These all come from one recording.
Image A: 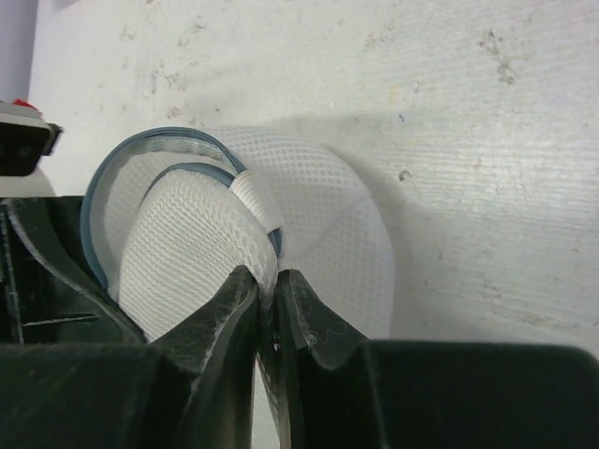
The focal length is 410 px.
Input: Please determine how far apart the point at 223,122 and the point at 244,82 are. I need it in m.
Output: roughly 0.03 m
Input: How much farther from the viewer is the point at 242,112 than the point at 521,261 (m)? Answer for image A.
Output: roughly 0.12 m
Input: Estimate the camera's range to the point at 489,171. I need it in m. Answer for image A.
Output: roughly 0.19 m
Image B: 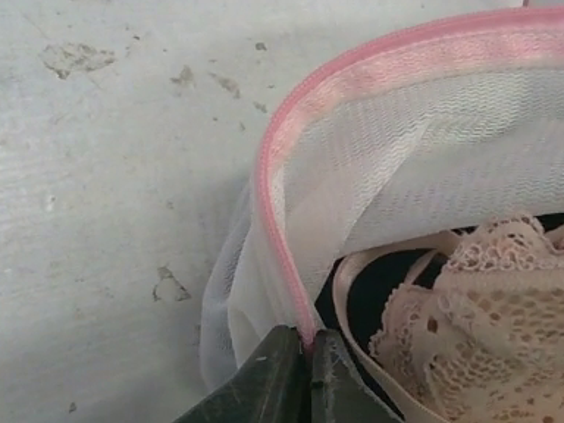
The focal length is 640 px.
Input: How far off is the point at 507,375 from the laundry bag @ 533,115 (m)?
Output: roughly 0.06 m
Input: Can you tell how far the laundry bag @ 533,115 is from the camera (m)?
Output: roughly 0.15 m
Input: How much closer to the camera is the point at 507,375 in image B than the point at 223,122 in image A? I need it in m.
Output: 0.18 m
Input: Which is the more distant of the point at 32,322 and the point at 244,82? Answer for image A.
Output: the point at 244,82
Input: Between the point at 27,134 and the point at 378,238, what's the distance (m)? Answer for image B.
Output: roughly 0.12 m
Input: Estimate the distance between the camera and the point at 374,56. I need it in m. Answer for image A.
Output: roughly 0.23 m
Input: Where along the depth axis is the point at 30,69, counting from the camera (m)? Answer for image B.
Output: roughly 0.21 m
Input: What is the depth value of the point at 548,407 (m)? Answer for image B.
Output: roughly 0.14 m
